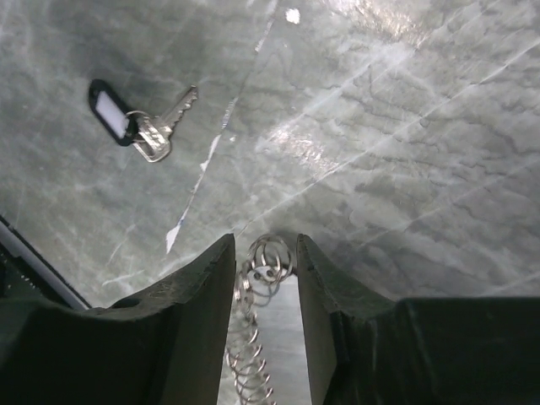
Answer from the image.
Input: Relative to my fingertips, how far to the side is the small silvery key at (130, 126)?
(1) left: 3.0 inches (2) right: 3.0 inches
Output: (1) left: 3.0 inches
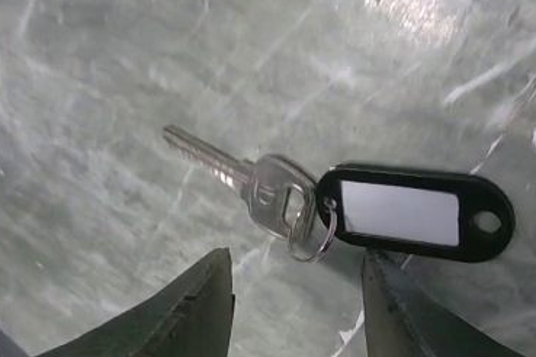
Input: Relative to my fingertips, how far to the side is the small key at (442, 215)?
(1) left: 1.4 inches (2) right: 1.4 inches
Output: (2) right: 1.4 inches
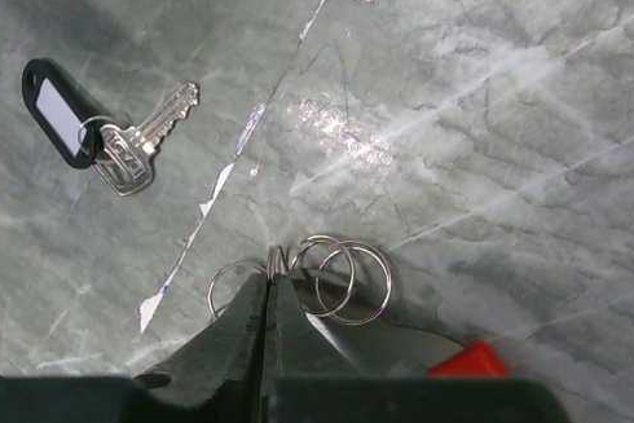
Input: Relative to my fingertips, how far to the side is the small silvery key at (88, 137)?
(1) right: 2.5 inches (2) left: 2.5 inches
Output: (2) left: 2.5 inches
